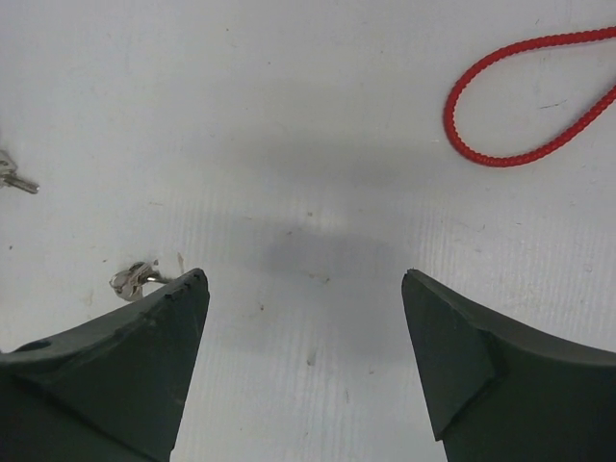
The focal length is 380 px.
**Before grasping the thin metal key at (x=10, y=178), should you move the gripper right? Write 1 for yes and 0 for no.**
0

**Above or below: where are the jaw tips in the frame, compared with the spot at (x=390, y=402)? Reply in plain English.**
The jaw tips appear above the spot at (x=390, y=402) in the frame.

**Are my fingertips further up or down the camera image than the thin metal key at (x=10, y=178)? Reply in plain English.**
In the camera image, the fingertips appear further down.

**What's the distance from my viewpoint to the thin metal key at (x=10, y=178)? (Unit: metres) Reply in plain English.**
The thin metal key at (x=10, y=178) is at a depth of 0.239 m.

